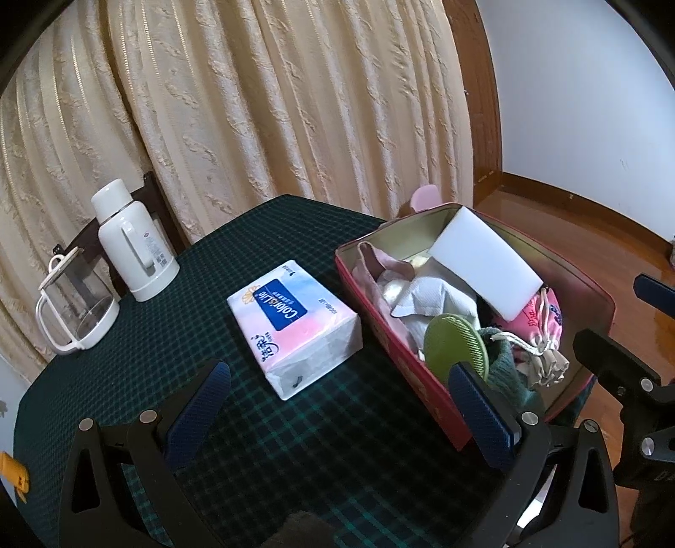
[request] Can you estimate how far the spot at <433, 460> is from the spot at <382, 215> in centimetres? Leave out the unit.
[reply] 104
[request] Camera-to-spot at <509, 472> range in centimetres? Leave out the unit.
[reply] 4
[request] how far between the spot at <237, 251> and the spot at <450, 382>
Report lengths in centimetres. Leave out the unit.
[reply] 45
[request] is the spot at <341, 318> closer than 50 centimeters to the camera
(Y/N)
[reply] Y
